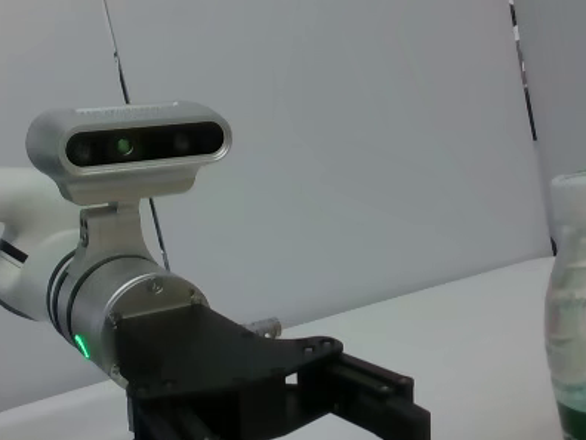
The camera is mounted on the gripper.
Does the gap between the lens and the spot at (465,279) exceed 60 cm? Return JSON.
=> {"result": true}
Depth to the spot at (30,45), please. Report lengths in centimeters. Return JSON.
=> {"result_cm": 82.1}
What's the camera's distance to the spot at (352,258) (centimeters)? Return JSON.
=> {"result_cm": 91.8}
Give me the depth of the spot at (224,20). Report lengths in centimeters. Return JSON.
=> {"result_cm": 86.0}
